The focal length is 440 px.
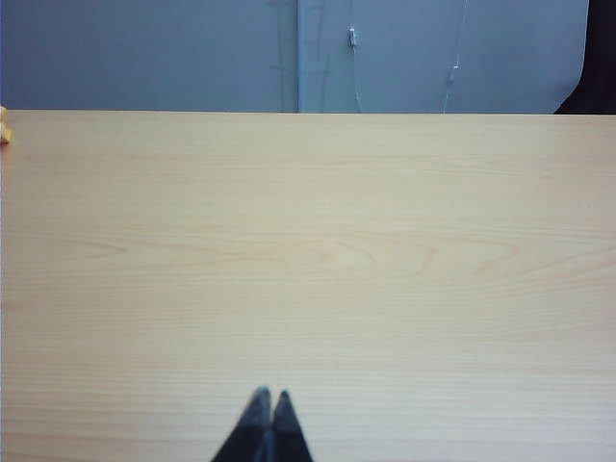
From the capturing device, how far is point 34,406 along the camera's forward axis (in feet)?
0.817

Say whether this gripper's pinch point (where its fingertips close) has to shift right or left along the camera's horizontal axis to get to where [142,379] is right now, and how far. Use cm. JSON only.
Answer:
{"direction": "left", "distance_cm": 9.6}

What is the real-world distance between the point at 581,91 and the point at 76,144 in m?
1.558

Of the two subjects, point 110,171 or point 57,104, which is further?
point 57,104

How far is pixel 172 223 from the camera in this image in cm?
41.5

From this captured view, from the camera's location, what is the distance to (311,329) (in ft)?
0.990

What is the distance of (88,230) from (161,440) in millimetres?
240

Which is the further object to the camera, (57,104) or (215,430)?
(57,104)

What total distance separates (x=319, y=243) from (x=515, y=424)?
20.5cm

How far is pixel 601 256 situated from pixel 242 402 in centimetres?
32.2

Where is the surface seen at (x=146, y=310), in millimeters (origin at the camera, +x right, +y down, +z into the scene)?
(-122, 56, 316)

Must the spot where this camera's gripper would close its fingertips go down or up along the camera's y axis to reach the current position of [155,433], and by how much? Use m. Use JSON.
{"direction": "down", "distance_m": 0.071}

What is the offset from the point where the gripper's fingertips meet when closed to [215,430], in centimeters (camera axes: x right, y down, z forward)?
(-4.6, 7.0, 14.4)

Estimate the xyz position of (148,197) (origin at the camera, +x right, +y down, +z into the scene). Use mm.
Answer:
(-174, -36, 456)

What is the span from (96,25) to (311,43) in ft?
2.752

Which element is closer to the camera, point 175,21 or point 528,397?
point 528,397

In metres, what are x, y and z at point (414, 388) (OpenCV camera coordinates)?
(0.059, 0.094, 0.262)

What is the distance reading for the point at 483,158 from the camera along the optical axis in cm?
54.9

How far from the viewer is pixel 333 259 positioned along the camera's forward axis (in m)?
0.369

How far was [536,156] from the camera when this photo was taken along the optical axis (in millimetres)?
557

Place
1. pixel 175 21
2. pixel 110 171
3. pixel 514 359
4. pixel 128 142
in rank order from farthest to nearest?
pixel 175 21, pixel 128 142, pixel 110 171, pixel 514 359

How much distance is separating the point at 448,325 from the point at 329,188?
22.2 centimetres

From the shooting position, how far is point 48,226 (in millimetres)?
408

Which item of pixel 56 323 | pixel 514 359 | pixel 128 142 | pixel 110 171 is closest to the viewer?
pixel 514 359

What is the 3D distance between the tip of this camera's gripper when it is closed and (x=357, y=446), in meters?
0.159

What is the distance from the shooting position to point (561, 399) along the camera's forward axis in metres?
0.257

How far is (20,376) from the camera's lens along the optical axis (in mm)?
266
